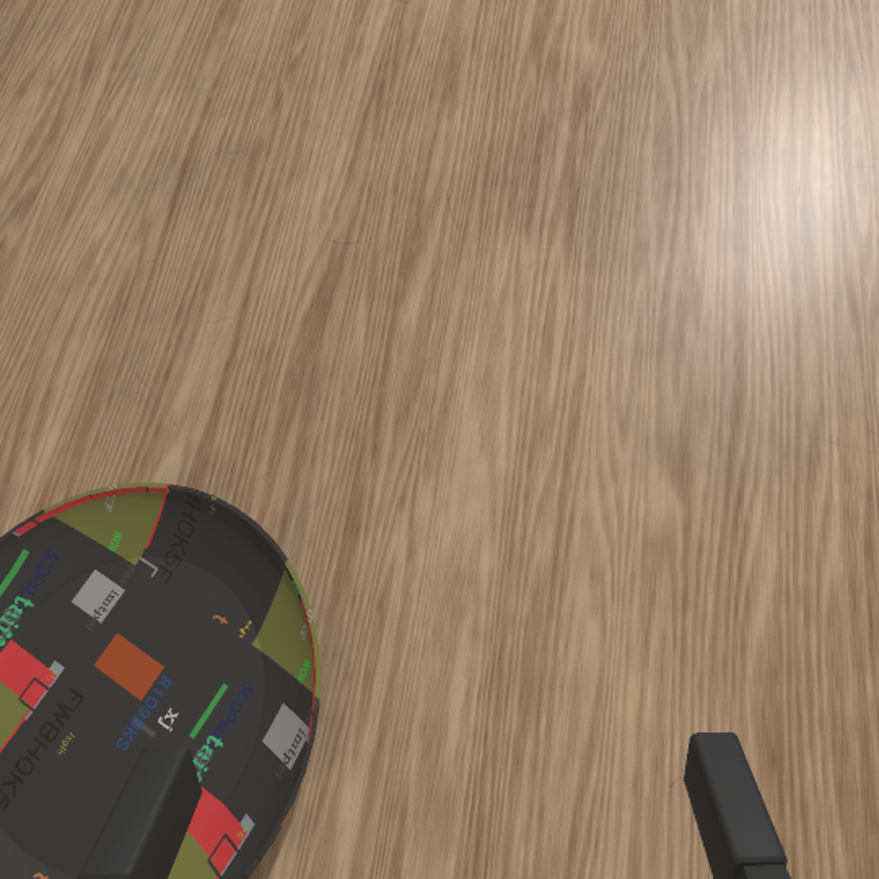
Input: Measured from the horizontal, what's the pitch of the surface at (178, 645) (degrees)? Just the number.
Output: 0
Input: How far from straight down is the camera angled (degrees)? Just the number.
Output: 24
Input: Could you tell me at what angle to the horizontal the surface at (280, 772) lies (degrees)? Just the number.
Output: 31
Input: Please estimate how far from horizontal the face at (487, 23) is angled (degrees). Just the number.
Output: 0
